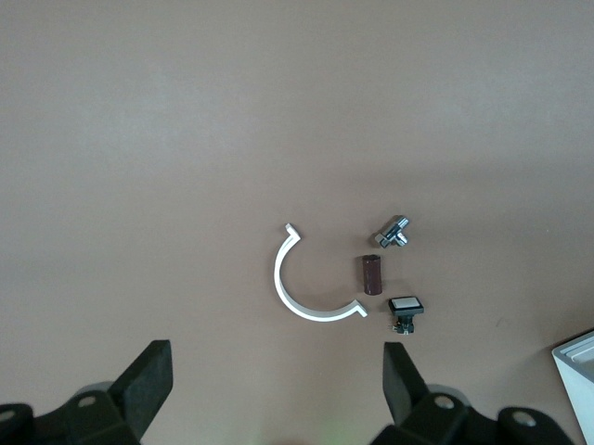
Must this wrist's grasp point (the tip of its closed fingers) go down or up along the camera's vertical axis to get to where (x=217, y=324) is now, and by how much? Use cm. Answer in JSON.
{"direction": "down", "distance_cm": 10.5}

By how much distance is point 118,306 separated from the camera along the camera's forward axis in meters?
0.604

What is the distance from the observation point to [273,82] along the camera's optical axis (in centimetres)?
53.3

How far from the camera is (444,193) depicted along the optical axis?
576 mm

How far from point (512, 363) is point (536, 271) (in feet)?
0.588

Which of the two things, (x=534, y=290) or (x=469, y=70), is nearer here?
(x=469, y=70)

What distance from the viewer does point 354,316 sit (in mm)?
619

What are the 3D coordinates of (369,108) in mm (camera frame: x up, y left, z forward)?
(180, -106, 544)

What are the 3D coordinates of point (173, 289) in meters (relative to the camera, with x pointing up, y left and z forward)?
(-0.106, 0.212, 0.600)

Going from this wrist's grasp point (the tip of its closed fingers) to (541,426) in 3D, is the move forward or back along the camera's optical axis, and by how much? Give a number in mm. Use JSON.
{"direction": "back", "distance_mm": 71}

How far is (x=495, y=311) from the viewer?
62.5 cm

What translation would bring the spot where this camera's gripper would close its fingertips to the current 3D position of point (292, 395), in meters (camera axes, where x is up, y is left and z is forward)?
(-0.245, 0.003, 0.486)

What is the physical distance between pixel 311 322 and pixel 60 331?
430 mm

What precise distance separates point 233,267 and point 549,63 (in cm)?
58.1

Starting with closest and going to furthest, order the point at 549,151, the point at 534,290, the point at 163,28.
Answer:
the point at 163,28
the point at 549,151
the point at 534,290

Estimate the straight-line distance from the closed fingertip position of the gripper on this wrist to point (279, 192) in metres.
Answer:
0.421

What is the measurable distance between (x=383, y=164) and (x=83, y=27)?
0.482 m

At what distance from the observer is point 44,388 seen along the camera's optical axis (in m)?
0.634

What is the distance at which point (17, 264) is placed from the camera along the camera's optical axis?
58.3 centimetres

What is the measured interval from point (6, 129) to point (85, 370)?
415 mm

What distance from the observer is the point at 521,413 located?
9.5 centimetres

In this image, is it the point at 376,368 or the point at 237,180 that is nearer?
the point at 237,180

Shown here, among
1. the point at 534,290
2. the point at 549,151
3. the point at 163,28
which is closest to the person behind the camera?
the point at 163,28

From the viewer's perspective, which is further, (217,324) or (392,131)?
(217,324)

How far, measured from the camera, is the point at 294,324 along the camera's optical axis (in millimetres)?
620

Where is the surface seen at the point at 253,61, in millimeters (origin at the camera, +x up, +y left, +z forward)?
(242, 68, 525)

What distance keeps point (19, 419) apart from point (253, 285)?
0.508m
